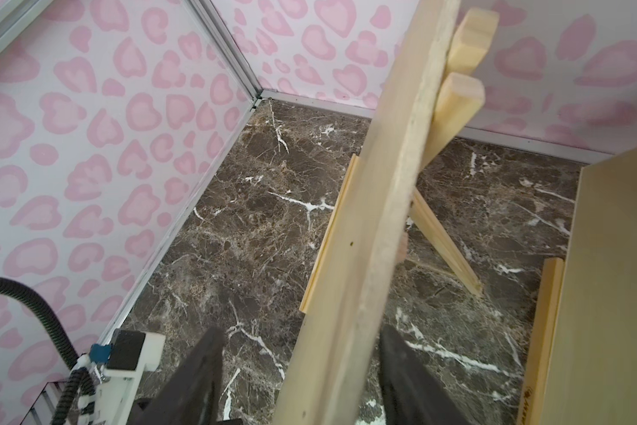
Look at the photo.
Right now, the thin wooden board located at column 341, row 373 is 1.7 cm from the gripper tips.
